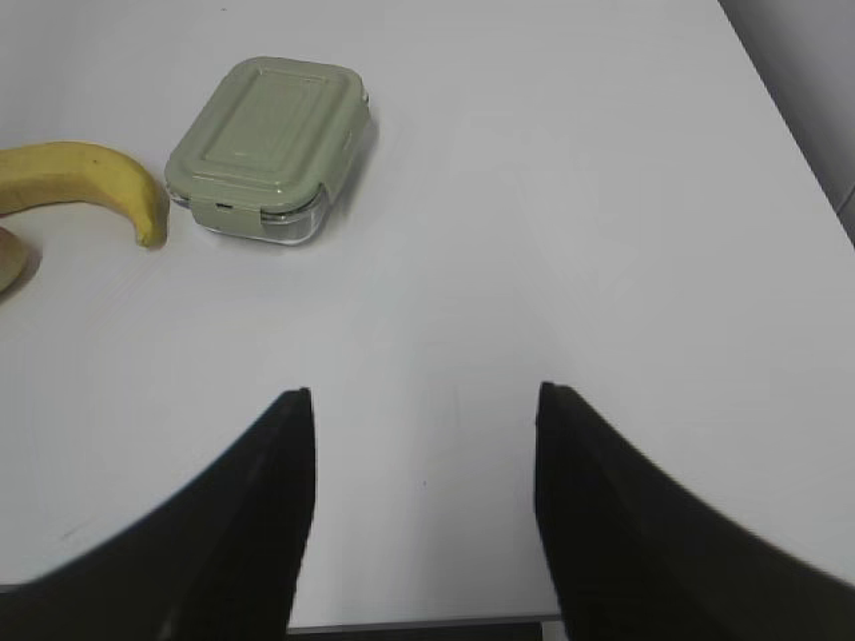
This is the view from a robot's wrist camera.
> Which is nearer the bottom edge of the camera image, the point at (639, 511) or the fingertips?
the point at (639, 511)
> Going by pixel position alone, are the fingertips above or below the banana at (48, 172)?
below
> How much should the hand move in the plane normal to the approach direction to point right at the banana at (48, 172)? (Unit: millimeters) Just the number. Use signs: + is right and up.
-243, -34
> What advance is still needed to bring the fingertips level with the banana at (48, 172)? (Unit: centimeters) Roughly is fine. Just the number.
34
